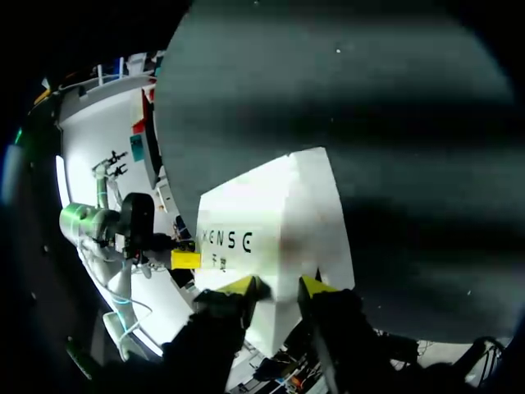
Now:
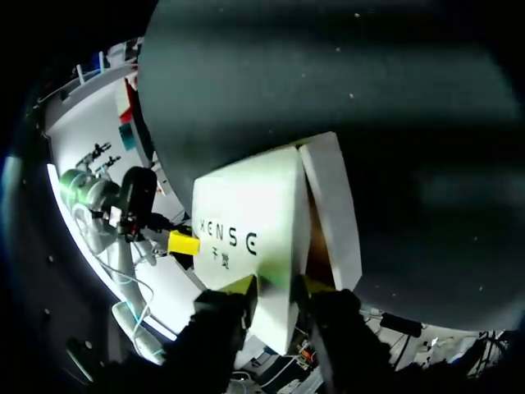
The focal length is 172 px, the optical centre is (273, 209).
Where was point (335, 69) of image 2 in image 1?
[319, 94]
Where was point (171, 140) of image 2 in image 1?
[180, 155]
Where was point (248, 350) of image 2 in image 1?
[236, 375]
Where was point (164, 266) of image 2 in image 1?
[159, 282]
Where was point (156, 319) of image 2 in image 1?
[145, 333]
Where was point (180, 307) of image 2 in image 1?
[170, 324]
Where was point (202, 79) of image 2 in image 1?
[214, 100]
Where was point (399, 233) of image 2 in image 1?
[380, 237]
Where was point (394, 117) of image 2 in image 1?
[366, 130]
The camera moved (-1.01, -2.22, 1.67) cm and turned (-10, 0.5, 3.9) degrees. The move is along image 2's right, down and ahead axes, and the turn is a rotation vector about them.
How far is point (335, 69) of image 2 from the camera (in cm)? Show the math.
Same point in image 1: (319, 94)
Lens distortion: too large to triangulate
Depth by eye: about 7.4 cm
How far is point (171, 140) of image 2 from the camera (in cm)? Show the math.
Same point in image 1: (180, 155)
Lens distortion: too large to triangulate
Depth by eye: about 34.8 cm
